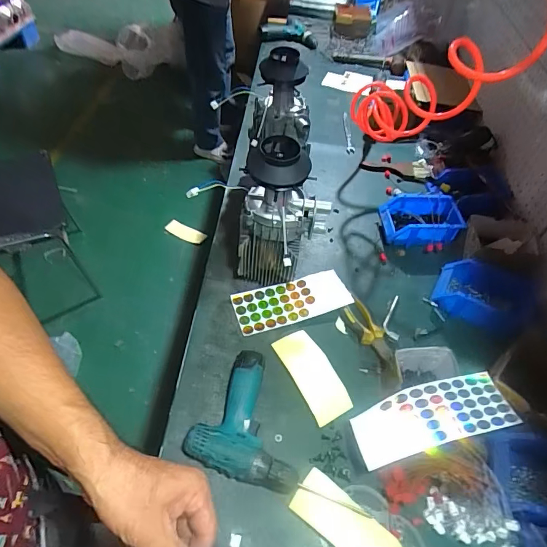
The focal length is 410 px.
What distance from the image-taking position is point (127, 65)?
2308 mm

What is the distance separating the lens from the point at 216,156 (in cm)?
213.7

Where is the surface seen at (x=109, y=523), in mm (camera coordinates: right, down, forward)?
(-133, 203, 342)

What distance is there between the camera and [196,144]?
211.8 centimetres

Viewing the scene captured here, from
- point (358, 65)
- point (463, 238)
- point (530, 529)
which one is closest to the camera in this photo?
point (530, 529)

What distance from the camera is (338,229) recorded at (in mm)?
1040

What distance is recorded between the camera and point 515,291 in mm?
892

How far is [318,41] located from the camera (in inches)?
66.06

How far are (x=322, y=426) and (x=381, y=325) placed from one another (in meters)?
0.247

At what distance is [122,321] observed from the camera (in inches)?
63.38

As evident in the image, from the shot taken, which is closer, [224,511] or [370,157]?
[224,511]

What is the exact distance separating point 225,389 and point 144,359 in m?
0.867

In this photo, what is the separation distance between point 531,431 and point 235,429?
485 millimetres

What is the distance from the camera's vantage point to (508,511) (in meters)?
0.626

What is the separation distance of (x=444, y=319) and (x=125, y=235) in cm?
142.6

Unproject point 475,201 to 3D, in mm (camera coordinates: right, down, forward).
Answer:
(530, -188, 1063)

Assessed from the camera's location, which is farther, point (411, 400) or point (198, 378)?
point (198, 378)

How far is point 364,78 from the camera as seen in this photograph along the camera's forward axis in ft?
4.818

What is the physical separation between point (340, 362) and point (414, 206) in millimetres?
472

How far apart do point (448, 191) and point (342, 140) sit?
36.7 centimetres

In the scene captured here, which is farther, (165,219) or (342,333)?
(165,219)

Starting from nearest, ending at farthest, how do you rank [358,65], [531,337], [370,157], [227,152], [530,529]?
[530,529] → [531,337] → [370,157] → [358,65] → [227,152]

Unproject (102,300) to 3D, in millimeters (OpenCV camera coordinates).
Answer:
(-668, 106, 1621)
